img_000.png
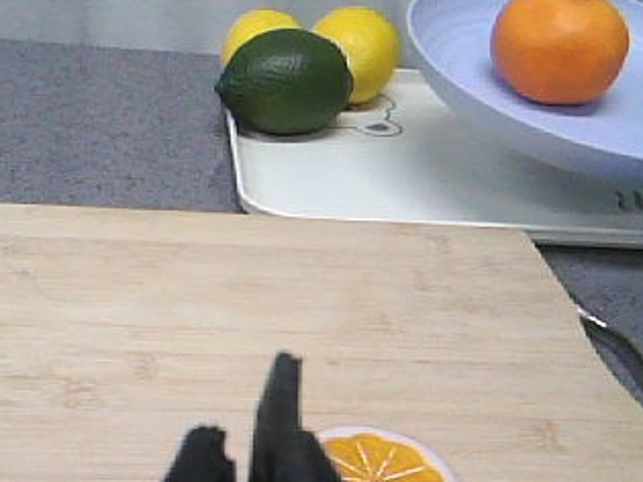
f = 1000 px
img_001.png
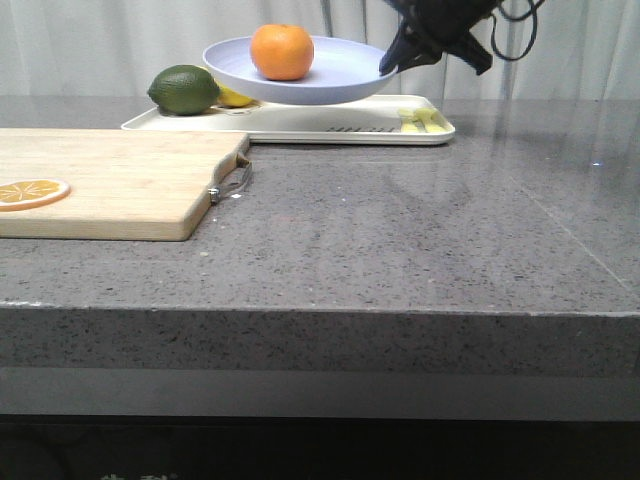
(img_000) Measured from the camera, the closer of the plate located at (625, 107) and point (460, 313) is point (460, 313).
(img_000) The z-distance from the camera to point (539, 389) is 41.0 cm.
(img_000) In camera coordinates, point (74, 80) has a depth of 72.2 cm.
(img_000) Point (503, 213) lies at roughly 59.3 cm from the camera.
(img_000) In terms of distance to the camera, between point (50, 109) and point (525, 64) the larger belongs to point (50, 109).
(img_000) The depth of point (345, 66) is 64.6 cm.
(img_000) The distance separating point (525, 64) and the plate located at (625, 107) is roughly 8.1 cm.
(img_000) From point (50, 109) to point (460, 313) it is 34.4 cm.
